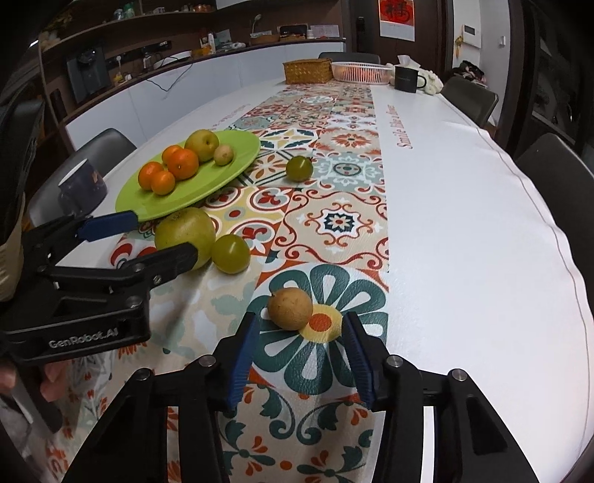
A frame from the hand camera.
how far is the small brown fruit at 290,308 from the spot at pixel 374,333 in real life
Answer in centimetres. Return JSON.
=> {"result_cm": 5.5}
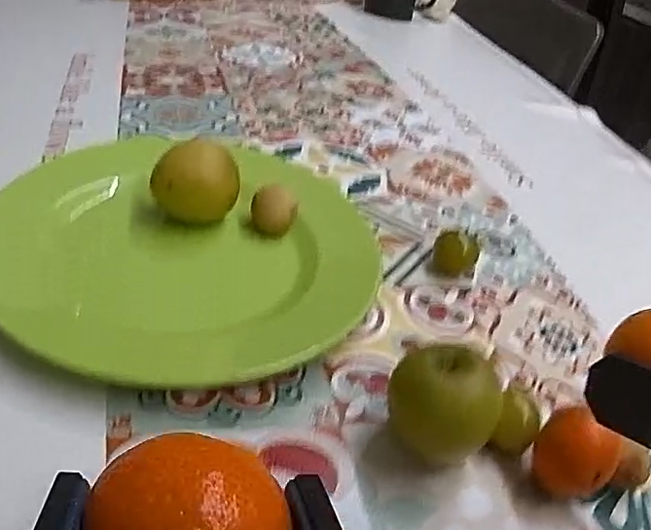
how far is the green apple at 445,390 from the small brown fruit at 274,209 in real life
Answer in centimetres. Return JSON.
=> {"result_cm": 15.5}
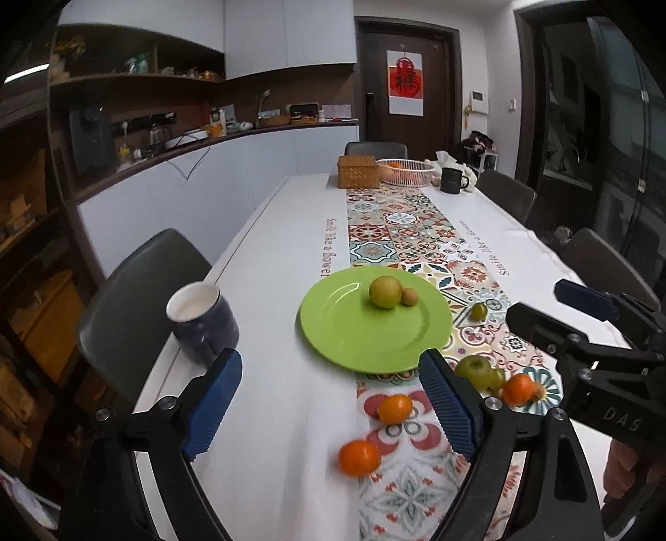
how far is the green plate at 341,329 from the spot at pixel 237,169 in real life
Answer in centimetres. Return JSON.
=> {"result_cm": 165.7}
